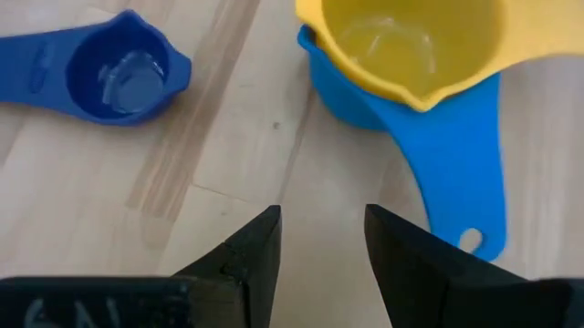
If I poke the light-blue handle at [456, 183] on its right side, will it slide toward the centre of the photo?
Yes.

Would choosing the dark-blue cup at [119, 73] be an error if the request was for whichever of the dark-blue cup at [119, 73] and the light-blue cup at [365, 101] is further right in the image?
Yes.

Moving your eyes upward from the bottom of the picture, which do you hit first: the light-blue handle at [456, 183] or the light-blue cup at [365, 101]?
The light-blue handle.

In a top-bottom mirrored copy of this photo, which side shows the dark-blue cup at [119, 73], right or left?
Left.

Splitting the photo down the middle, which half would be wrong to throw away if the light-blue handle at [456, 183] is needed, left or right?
Right.

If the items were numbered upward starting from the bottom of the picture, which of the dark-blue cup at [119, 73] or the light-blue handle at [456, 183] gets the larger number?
The dark-blue cup.

